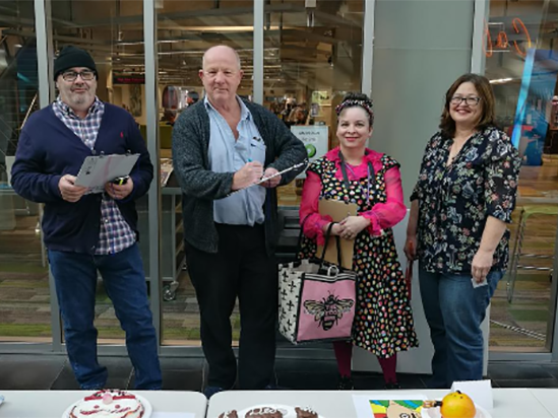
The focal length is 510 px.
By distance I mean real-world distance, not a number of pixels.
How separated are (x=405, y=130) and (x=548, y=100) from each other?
1.25m

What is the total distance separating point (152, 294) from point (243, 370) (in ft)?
3.19

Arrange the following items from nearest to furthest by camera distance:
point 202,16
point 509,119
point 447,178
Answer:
point 447,178, point 509,119, point 202,16

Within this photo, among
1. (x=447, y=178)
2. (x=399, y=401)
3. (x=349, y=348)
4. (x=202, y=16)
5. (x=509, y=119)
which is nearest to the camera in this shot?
(x=399, y=401)

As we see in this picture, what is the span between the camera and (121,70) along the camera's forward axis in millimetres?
3856

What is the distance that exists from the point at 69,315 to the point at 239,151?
1149mm

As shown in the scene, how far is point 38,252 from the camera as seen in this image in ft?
13.4

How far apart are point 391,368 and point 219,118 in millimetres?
1581

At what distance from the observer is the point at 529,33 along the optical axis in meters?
3.58

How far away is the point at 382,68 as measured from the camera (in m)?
3.07

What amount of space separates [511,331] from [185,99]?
2877 millimetres

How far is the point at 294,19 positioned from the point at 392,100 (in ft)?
4.07

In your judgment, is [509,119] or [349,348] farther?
[509,119]

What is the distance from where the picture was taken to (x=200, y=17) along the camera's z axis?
4.29m

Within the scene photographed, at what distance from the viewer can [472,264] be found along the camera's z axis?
2239 millimetres

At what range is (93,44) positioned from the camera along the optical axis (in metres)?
4.10

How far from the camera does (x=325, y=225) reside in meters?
2.44

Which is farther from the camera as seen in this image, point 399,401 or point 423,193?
point 423,193

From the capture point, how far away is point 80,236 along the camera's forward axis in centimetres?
235

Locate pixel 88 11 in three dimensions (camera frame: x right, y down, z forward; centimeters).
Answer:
(-153, -159, 410)

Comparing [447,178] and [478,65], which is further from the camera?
[478,65]

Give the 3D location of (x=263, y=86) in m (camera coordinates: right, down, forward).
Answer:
(-0.10, -0.77, 3.20)

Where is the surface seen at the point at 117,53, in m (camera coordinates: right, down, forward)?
(-1.28, -1.24, 4.05)
